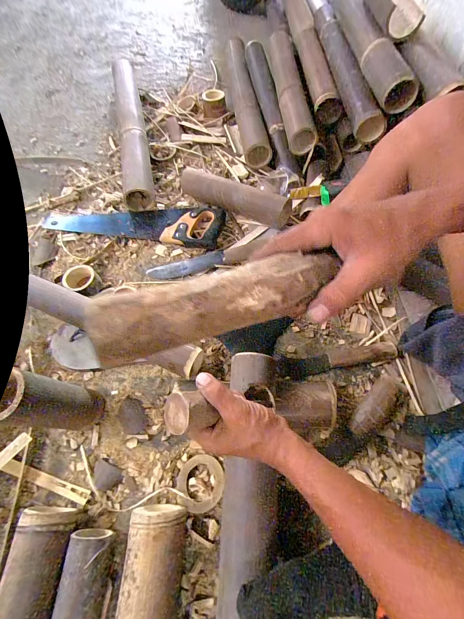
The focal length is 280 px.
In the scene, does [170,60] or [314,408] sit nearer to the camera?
[314,408]

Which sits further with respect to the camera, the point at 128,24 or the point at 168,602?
the point at 128,24

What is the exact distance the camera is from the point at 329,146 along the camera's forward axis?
0.745 metres

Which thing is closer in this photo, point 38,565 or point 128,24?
point 38,565

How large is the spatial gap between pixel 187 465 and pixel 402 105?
32.41 inches

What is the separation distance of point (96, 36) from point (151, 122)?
542mm

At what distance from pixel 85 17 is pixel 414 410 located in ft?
5.576

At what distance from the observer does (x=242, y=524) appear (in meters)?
0.379

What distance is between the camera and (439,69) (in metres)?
0.638

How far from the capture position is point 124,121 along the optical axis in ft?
2.467

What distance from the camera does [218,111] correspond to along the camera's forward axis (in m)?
0.852

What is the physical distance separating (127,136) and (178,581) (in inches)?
35.88

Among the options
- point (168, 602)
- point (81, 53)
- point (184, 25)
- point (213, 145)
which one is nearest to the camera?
point (168, 602)

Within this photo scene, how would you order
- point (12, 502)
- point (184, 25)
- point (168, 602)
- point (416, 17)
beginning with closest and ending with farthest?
point (168, 602) < point (12, 502) < point (416, 17) < point (184, 25)

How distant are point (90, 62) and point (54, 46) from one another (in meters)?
0.144

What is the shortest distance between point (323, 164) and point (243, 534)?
0.835 metres

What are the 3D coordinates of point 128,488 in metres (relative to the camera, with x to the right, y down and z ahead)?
(-0.171, 0.297, 0.468)

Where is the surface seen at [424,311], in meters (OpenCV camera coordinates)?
(0.373, 0.005, 0.545)

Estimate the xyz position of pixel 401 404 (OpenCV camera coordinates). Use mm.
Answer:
(307, 171, 510)

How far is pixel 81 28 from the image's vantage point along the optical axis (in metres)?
1.070

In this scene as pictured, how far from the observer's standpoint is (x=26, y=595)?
36.7 cm

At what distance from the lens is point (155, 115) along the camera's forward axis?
880 mm

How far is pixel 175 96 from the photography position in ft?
3.050
